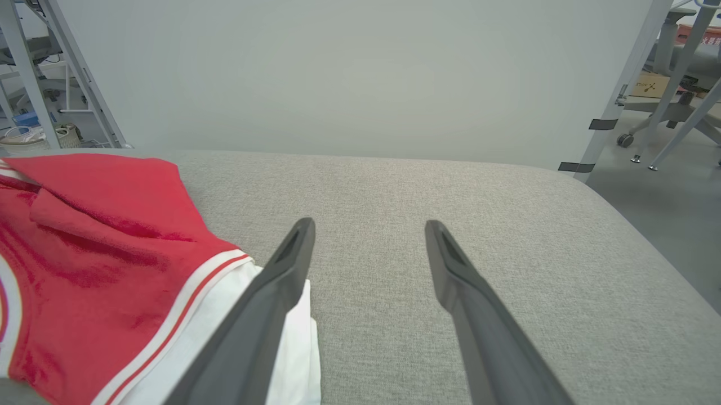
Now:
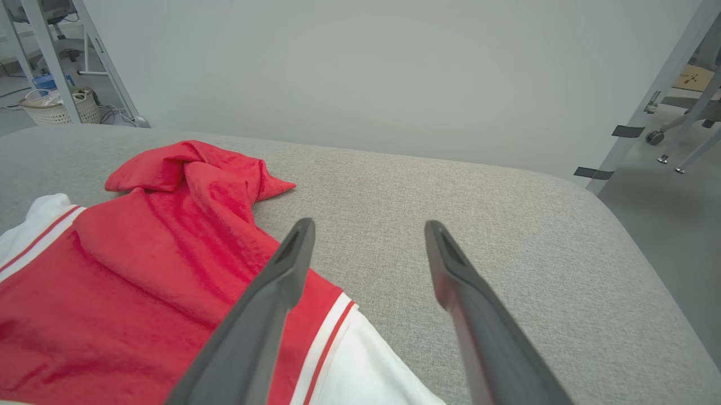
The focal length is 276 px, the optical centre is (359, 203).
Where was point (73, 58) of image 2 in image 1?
[53, 98]
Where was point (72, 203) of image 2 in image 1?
hidden
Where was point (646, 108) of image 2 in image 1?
[617, 101]
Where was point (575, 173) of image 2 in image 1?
[559, 168]
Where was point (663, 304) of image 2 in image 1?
[665, 266]
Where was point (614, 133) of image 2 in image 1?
[590, 126]
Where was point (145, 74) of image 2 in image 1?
[134, 101]
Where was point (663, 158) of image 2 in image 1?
[636, 158]
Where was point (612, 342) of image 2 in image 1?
[626, 302]
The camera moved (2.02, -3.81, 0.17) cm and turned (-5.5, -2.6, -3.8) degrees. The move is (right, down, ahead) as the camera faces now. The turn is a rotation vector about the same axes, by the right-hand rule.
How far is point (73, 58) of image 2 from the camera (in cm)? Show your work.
Match in image 1: (53, 98)
Lens distortion: too large to triangulate
Estimated depth ≈ 213.6 cm
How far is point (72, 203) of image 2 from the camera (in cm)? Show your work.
Match in image 1: hidden, so can't triangulate
Estimated depth ≈ 31.9 cm
